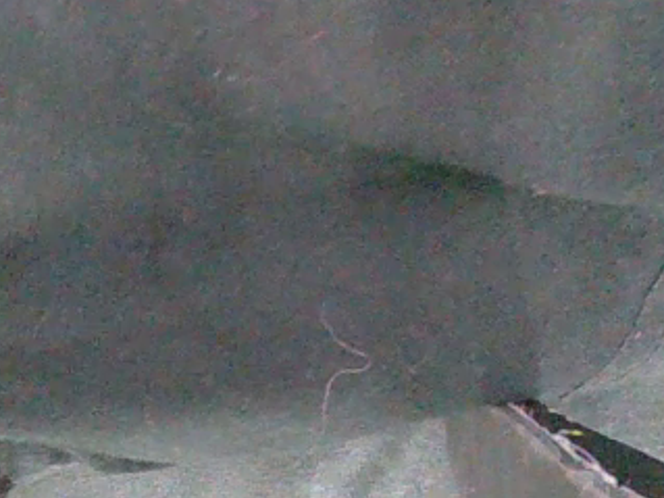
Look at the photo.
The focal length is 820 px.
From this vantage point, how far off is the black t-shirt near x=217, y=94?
The camera is 12.1 cm from the black t-shirt near x=217, y=94.

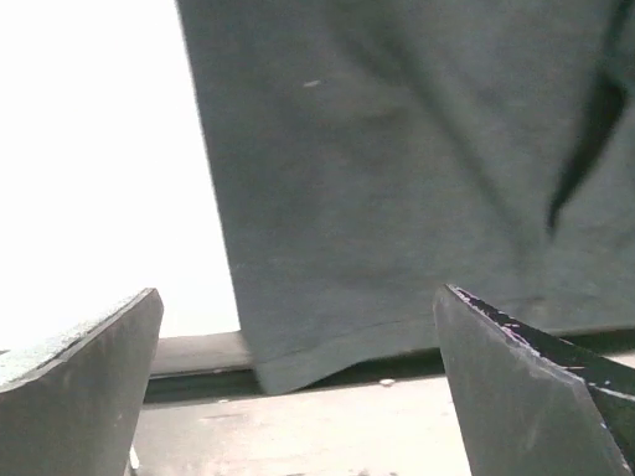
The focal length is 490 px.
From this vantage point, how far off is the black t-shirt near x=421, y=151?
The camera is 20.7 cm from the black t-shirt near x=421, y=151.

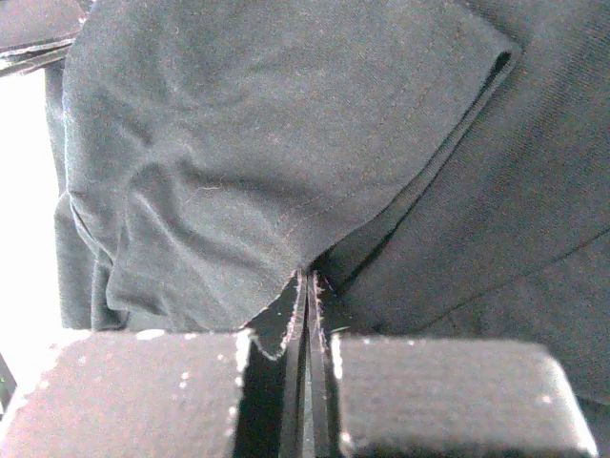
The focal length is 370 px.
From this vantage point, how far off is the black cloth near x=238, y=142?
The camera is 14.7 cm from the black cloth near x=238, y=142.

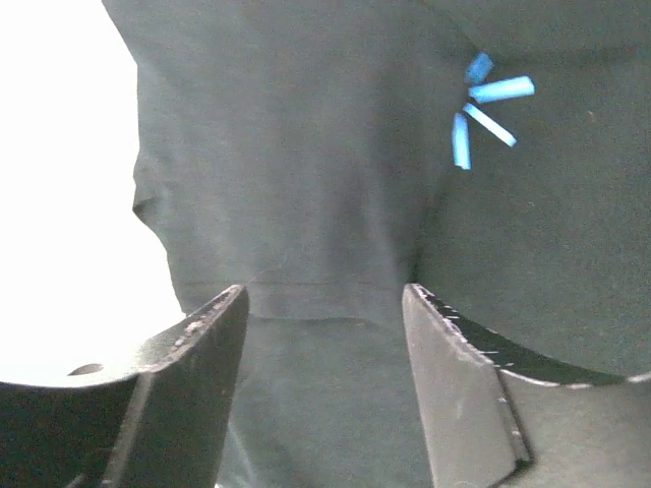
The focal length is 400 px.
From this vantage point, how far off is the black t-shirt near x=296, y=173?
The camera is 20.6 cm from the black t-shirt near x=296, y=173.

